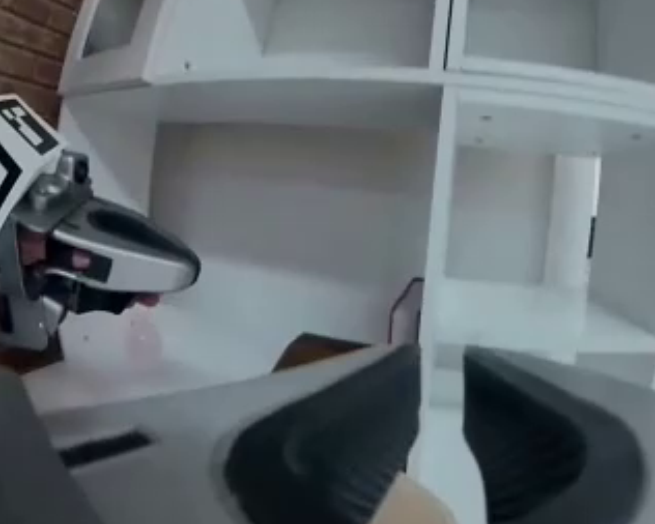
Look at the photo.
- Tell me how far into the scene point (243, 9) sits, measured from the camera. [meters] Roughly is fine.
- 0.51m
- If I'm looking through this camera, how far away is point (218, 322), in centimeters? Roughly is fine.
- 86cm
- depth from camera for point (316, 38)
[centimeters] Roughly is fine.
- 55cm
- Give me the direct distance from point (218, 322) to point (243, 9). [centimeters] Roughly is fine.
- 71cm
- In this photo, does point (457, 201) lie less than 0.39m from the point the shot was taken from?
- no
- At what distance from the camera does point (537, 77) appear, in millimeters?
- 218mm
